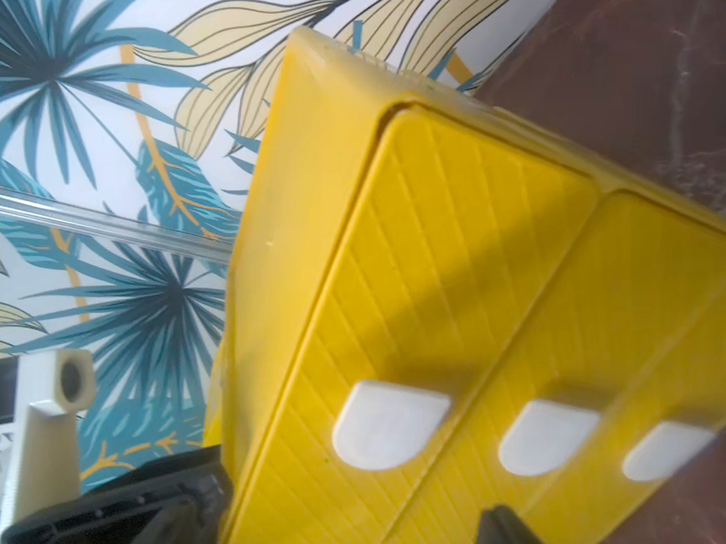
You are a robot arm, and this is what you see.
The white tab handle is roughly 1.4 inches across.
